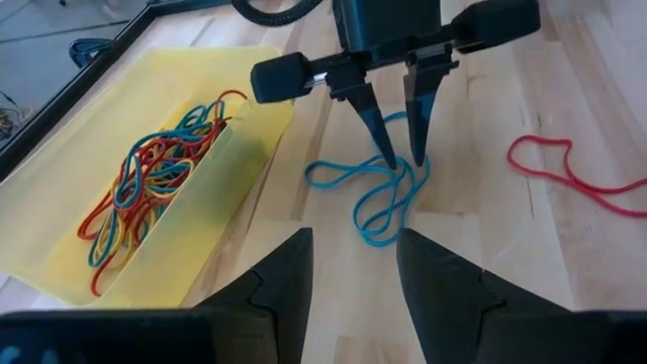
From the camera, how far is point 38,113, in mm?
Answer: Maybe 452 millimeters.
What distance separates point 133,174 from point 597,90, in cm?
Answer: It's about 41.6 centimeters.
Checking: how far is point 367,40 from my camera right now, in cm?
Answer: Somewhere near 17.4 centimeters.
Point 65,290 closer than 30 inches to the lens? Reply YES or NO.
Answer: YES
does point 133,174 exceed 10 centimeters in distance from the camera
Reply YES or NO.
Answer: YES
